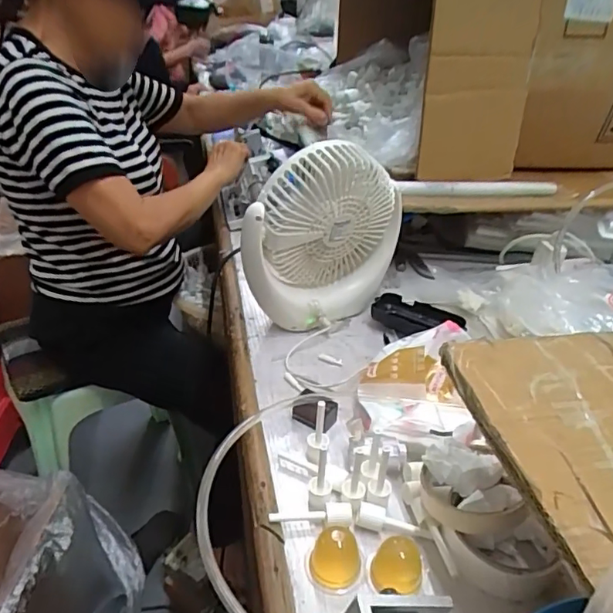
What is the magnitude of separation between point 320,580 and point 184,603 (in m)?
0.81

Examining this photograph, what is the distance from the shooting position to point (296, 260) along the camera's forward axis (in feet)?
1.99

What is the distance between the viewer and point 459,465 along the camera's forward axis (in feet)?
1.37

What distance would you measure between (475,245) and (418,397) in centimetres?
43.2

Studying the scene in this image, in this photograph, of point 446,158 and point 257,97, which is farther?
point 257,97

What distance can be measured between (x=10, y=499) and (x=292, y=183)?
0.62 meters

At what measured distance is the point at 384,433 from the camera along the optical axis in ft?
1.57

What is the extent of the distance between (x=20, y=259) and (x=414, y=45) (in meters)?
0.98

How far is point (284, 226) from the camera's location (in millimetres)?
584

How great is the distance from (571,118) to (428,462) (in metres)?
0.62

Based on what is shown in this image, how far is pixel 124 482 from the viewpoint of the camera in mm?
1408

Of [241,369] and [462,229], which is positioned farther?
[462,229]

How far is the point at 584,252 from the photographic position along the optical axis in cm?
78.4

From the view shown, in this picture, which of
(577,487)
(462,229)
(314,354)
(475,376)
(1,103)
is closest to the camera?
(577,487)

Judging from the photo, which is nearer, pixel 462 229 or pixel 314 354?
pixel 314 354

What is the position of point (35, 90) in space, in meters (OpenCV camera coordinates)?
(-0.356, -0.284, 0.696)

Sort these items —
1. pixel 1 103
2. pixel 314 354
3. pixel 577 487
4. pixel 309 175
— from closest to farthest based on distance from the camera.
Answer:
pixel 577 487
pixel 309 175
pixel 314 354
pixel 1 103

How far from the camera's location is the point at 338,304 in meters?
0.66

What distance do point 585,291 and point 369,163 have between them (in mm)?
294

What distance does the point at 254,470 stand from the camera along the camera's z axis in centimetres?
46.0

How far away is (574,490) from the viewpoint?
0.924 ft

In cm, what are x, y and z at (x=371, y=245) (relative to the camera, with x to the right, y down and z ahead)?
(8.1, -7.6, 65.3)

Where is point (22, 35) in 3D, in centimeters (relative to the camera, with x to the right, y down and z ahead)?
(-39.5, -37.7, 73.6)
